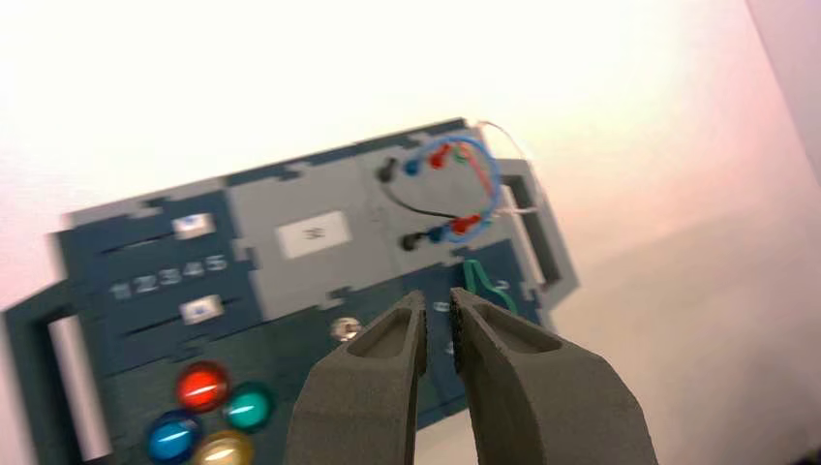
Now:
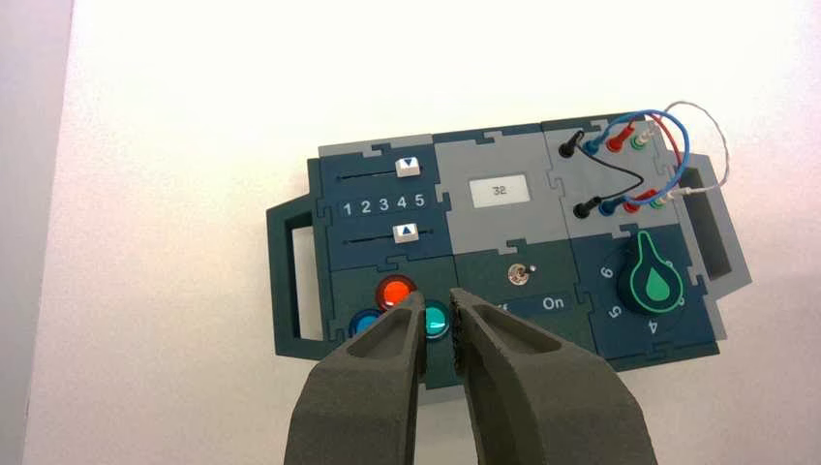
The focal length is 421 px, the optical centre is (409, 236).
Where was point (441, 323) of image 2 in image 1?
[261, 407]
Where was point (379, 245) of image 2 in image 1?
[171, 328]
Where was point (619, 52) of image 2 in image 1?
[443, 40]
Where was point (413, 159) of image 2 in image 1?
[197, 217]
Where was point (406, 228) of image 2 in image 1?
[198, 306]
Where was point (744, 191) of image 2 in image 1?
[573, 177]
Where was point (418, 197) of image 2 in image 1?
[214, 259]
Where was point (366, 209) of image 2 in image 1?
[145, 287]
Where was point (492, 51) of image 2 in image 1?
[303, 49]
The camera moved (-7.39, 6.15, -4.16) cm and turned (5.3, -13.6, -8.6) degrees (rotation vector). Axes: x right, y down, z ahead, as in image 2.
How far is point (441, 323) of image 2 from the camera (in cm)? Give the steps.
Match in image 1: (261, 407)
Lens distortion: small
Without the rotation = (261, 407) rotated by (-5.3, 13.6, 8.6) degrees = (337, 426)
Shift in x = 337 - 441 = -104 px
Pixels from centre = 337 - 409 = -72 px
Depth = (focal length · move right - pixels from centre · move ahead) / shift = (421 · (-7.39) - (-72) · (-4.16)) / (-104) = (-3111.19 - 299.52) / (-104) = -3410.71 / (-104) = 32.8 cm
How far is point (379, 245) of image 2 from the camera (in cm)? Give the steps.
Match in image 1: (171, 328)
Lens distortion: small
Without the rotation = (171, 328) rotated by (-5.3, 13.6, 8.6) degrees = (273, 331)
Shift in x = 273 - 379 = -106 px
Pixels from centre = 273 - 409 = -136 px
Depth = (focal length · move right - pixels from centre · move ahead) / shift = (421 · (-7.39) - (-136) · (-4.16)) / (-106) = (-3111.19 - 565.76) / (-106) = -3676.95 / (-106) = 34.7 cm
